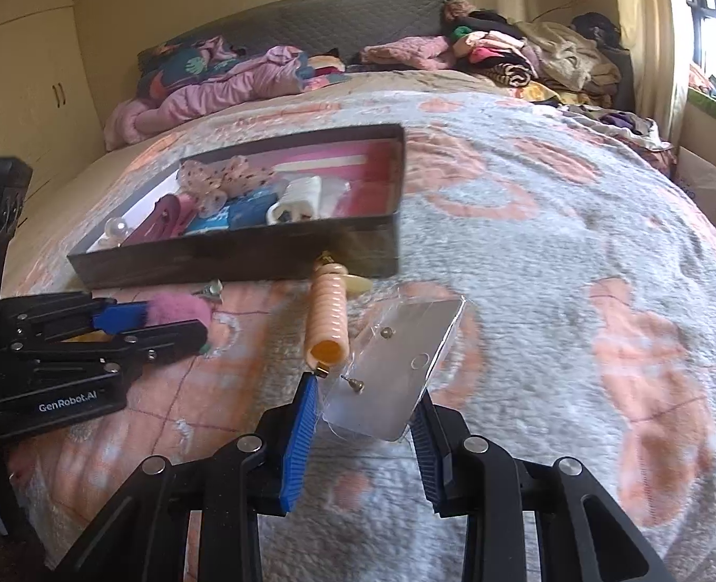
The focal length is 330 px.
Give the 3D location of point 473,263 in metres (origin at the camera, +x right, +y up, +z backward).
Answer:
(0.068, 0.017, -0.182)

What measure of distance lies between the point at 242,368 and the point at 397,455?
0.089m

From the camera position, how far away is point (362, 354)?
126 mm

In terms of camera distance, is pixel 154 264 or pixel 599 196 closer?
pixel 154 264

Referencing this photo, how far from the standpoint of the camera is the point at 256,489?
0.062 m

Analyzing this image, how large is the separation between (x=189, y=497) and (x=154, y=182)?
1.282ft

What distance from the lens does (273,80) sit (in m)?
1.049

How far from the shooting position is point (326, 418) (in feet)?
0.380

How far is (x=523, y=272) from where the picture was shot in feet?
0.568

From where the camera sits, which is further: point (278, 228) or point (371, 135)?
point (371, 135)

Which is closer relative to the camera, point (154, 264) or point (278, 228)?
point (278, 228)

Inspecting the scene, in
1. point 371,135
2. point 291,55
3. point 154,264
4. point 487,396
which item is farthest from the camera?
point 291,55

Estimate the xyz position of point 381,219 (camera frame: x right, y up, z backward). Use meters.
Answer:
(0.012, 0.036, -0.161)

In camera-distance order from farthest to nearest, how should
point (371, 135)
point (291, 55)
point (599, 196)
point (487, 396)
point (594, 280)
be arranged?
point (291, 55) > point (371, 135) > point (599, 196) > point (594, 280) > point (487, 396)

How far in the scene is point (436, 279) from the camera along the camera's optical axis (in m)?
0.176

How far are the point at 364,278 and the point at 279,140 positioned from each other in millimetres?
258

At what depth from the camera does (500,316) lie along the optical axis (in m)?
0.153

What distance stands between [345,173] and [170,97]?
53.64 inches

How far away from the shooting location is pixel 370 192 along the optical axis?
0.890ft

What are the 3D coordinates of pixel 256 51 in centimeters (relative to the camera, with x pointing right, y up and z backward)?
(-63.4, 150.5, -154.3)

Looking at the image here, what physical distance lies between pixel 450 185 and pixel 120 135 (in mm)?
1731

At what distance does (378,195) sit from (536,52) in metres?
1.599

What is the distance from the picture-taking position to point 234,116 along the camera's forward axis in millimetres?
681
